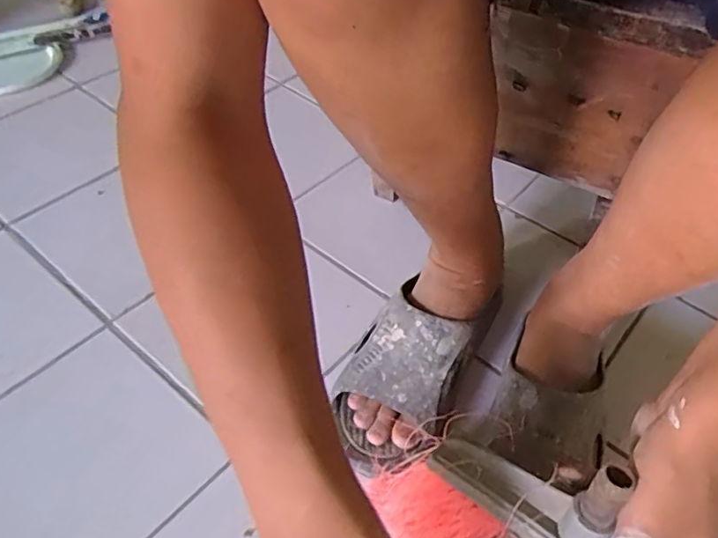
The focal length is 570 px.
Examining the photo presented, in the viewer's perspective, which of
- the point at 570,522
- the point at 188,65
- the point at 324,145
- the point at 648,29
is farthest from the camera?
the point at 324,145

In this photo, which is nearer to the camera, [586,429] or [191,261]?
[191,261]

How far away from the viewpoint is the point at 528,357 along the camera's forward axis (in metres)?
0.478

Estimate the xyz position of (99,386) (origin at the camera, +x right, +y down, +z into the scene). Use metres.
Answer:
(-0.257, 0.119, 0.608)

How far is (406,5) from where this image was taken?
0.236 meters

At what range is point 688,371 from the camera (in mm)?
316

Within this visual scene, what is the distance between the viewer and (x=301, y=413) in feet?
0.899

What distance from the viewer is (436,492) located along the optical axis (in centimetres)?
38.7

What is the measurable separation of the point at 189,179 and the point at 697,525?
12.89 inches

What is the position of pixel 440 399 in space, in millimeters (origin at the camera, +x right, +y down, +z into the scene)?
(72, 115, 492)

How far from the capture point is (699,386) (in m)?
0.296

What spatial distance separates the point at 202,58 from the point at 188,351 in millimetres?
142

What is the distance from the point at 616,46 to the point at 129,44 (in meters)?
0.354

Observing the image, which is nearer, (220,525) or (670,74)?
(670,74)

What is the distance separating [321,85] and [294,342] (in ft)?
0.432

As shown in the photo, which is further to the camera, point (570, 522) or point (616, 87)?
point (616, 87)

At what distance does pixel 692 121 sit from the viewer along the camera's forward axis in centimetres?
24.6

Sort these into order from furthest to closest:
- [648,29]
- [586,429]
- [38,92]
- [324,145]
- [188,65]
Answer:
1. [38,92]
2. [324,145]
3. [586,429]
4. [648,29]
5. [188,65]

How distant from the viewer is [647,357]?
609 millimetres

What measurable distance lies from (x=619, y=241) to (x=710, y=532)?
177mm

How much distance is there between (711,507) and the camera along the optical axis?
0.950ft

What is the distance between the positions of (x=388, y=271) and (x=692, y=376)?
0.652 m

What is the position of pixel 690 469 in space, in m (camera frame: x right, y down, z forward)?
(0.179, 0.109, 0.285)
